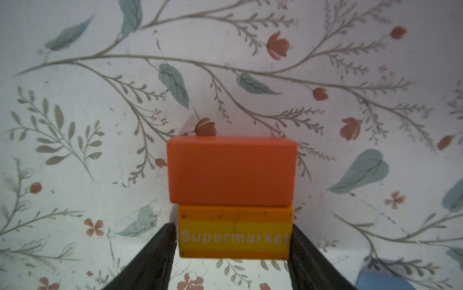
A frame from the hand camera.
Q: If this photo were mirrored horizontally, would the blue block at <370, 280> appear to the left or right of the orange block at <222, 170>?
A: left
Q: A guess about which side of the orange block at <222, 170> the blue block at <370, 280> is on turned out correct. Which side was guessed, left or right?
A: right
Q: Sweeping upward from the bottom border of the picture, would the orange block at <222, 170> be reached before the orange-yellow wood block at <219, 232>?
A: no
